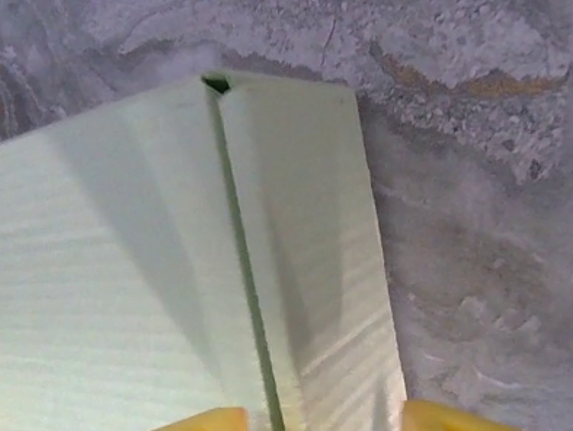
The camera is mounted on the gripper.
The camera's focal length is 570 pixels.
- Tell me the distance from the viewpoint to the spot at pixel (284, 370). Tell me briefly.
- It's 8.9 centimeters away.
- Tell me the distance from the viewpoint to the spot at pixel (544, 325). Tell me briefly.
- It's 10.7 centimeters away.
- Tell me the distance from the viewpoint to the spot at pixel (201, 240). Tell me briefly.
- It's 9.1 centimeters away.
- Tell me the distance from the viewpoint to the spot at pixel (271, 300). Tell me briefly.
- It's 8.8 centimeters away.
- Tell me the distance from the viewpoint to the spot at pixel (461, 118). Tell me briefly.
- It's 11.1 centimeters away.
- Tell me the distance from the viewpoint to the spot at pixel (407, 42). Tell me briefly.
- It's 11.5 centimeters away.
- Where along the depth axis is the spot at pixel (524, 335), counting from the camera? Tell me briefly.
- Looks like 11.0 centimeters.
